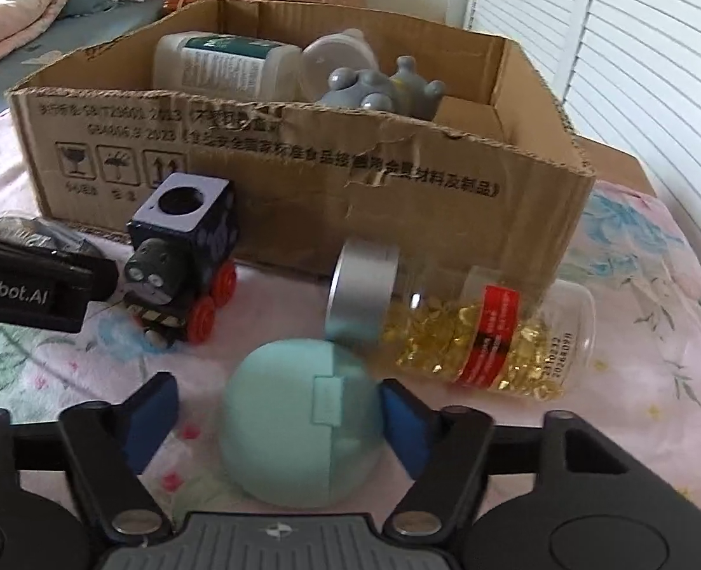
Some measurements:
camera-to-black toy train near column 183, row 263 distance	152 millimetres
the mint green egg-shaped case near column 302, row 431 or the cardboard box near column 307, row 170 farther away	the cardboard box
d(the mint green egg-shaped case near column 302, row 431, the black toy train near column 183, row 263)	72 millimetres
